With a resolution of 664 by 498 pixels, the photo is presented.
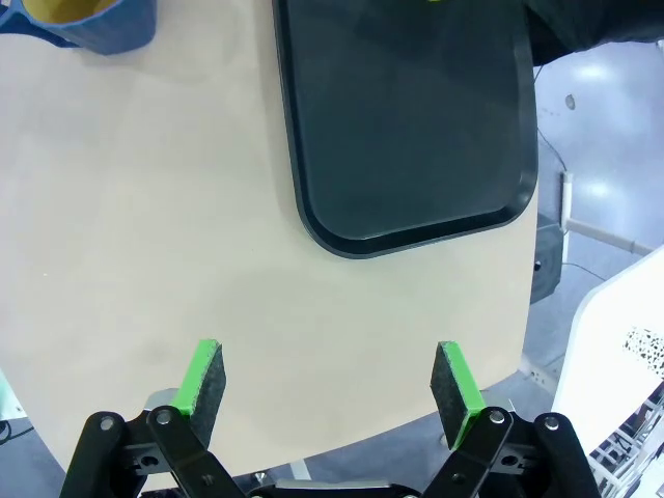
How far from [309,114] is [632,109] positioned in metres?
2.424

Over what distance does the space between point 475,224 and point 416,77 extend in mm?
155

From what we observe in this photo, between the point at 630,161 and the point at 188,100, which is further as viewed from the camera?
the point at 630,161

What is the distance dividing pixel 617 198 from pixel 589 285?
1.842 feet

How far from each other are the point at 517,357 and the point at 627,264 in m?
2.337

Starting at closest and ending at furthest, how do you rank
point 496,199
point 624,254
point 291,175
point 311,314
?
point 291,175
point 311,314
point 496,199
point 624,254

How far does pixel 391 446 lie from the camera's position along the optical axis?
1.698 m

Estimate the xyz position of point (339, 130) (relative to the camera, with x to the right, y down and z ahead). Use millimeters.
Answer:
(6, -105, 292)

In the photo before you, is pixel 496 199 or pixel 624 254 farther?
pixel 624 254

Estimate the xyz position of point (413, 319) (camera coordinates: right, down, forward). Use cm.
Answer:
(8.4, 6.2, 38.1)

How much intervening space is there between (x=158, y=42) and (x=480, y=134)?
0.300m

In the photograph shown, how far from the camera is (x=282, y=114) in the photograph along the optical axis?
0.276 meters

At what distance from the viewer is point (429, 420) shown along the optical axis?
5.639 feet

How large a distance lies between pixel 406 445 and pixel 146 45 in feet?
6.379

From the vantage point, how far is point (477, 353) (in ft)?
1.427

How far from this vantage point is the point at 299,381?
0.360 m

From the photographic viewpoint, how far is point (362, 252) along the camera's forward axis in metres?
0.320

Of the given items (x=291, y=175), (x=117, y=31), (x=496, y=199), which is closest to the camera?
(x=117, y=31)

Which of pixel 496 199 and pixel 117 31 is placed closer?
pixel 117 31

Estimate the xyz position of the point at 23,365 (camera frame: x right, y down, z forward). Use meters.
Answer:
(-0.296, 0.102, 0.259)

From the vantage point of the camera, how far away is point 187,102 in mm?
250

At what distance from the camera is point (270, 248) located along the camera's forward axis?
0.307 m

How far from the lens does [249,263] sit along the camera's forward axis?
12.01 inches
